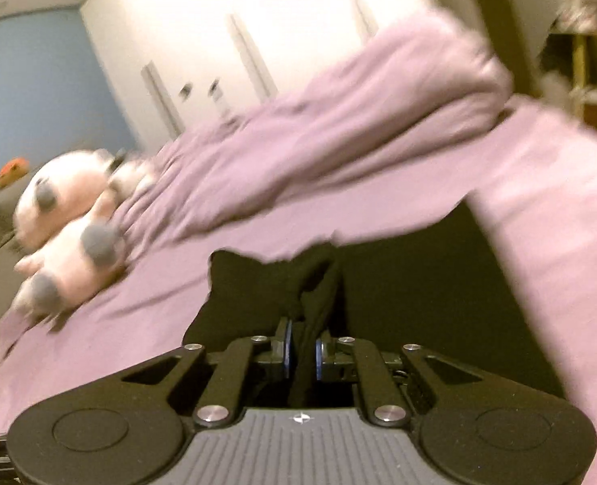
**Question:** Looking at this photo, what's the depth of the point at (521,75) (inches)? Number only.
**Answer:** 82.8

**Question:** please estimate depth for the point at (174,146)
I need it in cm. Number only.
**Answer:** 99.3

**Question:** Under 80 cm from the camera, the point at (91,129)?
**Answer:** Nope

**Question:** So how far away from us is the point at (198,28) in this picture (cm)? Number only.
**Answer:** 170.0

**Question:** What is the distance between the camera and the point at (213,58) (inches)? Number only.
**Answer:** 72.5

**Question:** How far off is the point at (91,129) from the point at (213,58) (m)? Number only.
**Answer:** 1.103

